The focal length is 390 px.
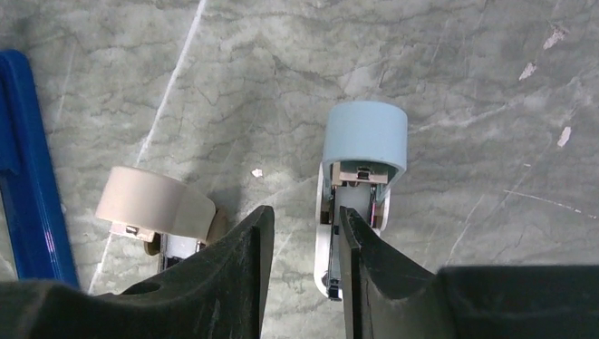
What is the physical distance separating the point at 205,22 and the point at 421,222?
0.125m

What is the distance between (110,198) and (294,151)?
3.16 inches

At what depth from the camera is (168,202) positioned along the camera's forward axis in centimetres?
11.3

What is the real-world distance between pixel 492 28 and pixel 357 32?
2.05 inches

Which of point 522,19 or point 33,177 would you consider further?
point 33,177

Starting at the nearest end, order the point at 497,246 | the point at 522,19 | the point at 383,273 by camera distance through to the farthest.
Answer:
1. the point at 383,273
2. the point at 522,19
3. the point at 497,246

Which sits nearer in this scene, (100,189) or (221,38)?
(221,38)

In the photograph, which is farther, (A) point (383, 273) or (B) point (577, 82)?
(B) point (577, 82)

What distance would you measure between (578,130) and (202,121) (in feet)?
0.514

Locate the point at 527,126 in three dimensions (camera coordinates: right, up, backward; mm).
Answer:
(94, 18, -156)

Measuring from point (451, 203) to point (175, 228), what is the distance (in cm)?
11.5

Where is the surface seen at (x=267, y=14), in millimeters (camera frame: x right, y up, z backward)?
(-12, 61, -155)

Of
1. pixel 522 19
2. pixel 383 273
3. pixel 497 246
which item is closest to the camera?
pixel 383 273

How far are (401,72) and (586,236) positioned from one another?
11.0cm

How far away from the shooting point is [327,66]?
159mm

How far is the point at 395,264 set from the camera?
85 millimetres

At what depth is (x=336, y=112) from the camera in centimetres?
10.2

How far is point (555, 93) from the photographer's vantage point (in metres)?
0.151

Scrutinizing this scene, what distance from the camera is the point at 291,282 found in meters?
0.188

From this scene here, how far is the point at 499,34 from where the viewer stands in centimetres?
14.8

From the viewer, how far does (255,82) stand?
164 mm

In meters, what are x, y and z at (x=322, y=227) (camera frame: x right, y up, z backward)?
(0.010, -0.025, -0.171)

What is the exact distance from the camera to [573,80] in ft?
0.488
